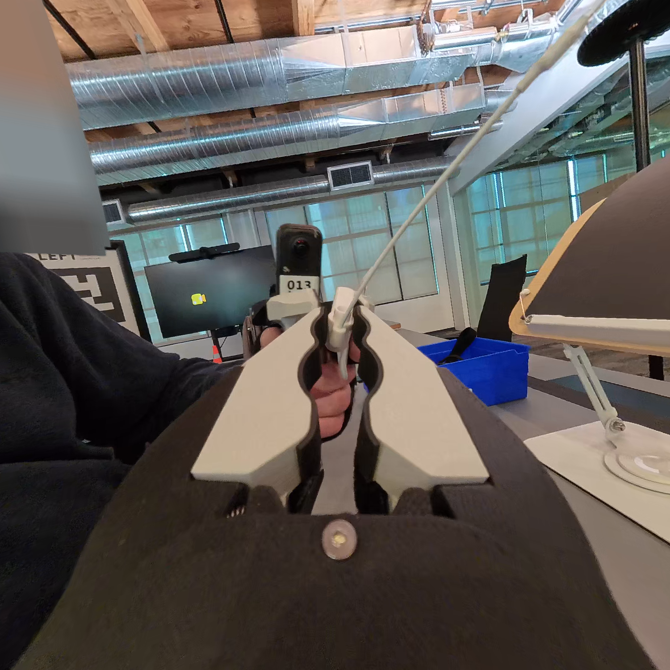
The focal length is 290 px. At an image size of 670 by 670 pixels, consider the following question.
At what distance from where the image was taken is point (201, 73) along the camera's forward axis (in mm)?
2343

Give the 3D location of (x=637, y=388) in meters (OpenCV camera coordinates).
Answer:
(0.536, 0.095, 0.510)

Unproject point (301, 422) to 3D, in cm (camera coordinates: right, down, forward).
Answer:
(-0.9, 2.3, 7.5)

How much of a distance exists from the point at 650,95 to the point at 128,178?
228.13 inches

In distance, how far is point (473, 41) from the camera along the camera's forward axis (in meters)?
2.397

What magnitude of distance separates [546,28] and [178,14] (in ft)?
9.912

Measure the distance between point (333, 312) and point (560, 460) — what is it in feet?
1.279

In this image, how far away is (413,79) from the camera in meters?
2.725

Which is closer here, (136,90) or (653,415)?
(653,415)

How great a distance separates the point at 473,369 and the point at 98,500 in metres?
0.552

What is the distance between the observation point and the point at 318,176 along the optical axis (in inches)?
180.40

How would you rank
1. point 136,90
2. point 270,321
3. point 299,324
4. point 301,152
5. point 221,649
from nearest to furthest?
point 221,649, point 299,324, point 270,321, point 136,90, point 301,152

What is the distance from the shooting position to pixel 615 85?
10.664 feet

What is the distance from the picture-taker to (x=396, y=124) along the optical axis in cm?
326.0

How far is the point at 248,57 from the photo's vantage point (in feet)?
7.680

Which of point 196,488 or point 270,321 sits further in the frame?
point 270,321

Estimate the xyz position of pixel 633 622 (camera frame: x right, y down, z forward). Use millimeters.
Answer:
(199, 191, 189)

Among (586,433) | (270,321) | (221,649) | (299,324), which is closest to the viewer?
(221,649)

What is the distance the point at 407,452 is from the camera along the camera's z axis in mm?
68

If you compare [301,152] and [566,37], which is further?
[301,152]

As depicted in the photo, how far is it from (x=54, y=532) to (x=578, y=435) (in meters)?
0.588

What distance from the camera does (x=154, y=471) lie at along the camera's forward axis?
0.209 ft
